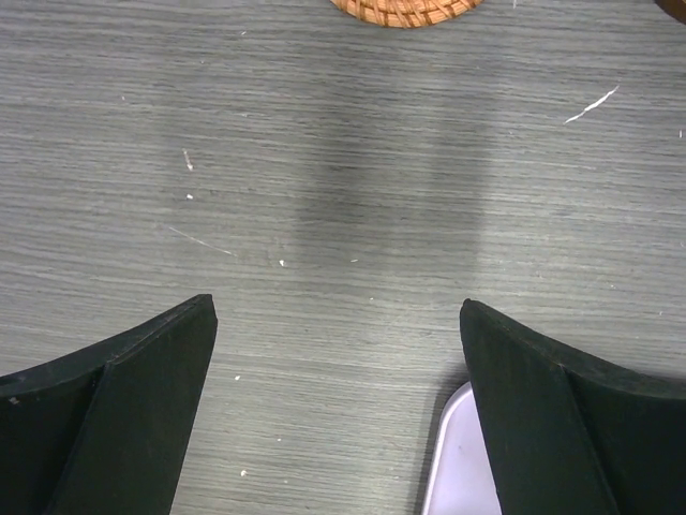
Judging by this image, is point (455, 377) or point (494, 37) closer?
point (494, 37)

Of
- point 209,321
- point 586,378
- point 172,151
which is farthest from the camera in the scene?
point 172,151

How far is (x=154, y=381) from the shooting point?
0.101 meters

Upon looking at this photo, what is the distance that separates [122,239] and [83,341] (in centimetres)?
6.7

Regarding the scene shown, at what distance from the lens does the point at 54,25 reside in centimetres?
18.8

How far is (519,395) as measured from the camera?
10.0 cm

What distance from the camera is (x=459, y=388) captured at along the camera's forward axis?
0.227 m

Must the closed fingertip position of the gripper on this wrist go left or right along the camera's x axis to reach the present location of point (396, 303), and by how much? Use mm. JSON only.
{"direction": "right", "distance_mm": 29}

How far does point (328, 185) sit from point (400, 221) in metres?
0.039

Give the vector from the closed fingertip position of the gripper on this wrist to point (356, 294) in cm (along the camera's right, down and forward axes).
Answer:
(0.9, 0.1, 6.6)

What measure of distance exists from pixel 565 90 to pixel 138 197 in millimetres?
206

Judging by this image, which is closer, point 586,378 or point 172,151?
point 586,378

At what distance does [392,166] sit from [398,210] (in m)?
0.021

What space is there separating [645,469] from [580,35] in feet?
0.590

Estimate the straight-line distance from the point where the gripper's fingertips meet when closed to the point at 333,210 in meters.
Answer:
0.068

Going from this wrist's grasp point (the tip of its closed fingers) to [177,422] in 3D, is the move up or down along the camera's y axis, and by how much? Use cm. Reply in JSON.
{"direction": "down", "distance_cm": 2.8}

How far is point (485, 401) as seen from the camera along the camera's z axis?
12.4cm

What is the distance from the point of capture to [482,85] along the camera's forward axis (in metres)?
0.184

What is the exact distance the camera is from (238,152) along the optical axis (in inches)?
7.84

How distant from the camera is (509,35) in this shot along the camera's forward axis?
0.178 metres

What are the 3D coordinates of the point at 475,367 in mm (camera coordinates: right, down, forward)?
(42, 34, 133)

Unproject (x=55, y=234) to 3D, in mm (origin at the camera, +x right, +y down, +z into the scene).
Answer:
(-150, -13, 216)

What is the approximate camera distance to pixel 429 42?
7.12 inches

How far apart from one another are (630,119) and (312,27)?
147mm

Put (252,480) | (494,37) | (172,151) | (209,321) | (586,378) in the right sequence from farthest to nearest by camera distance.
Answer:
(252,480)
(172,151)
(494,37)
(209,321)
(586,378)

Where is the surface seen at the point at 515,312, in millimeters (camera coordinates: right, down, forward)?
(87, 27, 212)

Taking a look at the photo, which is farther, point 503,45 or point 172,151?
point 172,151
